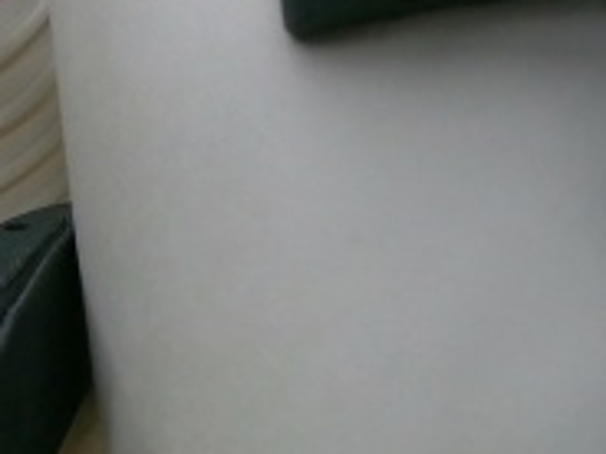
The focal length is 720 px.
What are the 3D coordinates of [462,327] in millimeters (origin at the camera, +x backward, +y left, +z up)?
(-60, -13, -8)

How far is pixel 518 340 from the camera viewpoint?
2.40 inches

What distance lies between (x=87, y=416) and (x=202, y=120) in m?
0.15

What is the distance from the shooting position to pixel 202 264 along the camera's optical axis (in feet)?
0.21

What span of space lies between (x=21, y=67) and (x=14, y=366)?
0.10 m

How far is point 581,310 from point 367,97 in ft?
0.09

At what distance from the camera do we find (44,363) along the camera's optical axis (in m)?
0.08

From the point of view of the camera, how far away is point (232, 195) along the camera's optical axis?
0.202ft

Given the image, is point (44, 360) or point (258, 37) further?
point (44, 360)

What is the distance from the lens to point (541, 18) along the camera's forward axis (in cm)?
5.6

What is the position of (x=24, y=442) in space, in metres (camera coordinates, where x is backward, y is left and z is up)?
(-0.074, 0.028, -0.022)

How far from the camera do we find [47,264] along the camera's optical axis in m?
0.08

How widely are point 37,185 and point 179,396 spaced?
111 millimetres

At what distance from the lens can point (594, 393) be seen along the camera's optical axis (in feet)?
0.21

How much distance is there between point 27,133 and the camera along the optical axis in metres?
0.15

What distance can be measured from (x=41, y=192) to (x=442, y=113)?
0.432 ft

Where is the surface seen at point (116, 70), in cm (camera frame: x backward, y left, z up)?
(-6.5, 1.7, 1.4)

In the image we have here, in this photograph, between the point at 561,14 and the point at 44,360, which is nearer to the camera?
the point at 561,14

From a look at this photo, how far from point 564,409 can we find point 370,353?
1.8cm

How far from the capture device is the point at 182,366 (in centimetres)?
6.7
